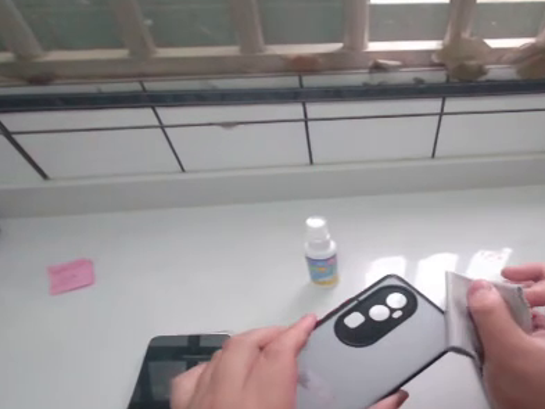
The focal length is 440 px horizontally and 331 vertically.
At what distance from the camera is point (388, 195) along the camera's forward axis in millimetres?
527

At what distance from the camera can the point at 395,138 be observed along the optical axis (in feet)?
1.683

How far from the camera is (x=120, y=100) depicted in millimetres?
488

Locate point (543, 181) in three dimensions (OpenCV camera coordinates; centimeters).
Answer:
(34.0, -4.1, 50.5)

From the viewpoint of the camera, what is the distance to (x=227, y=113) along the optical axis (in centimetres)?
49.4

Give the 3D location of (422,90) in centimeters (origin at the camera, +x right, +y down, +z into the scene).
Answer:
(15.7, -15.8, 45.4)

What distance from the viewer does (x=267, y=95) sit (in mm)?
472

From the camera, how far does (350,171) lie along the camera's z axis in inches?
21.12

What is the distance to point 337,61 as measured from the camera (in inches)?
17.47

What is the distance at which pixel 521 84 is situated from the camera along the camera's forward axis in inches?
17.36

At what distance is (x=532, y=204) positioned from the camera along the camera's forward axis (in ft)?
1.654
